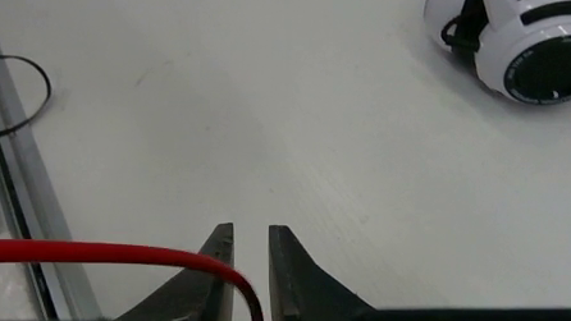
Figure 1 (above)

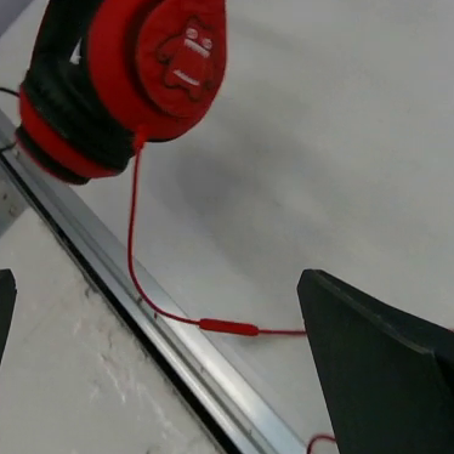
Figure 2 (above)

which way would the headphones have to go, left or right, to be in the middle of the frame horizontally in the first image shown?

left

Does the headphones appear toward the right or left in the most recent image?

left

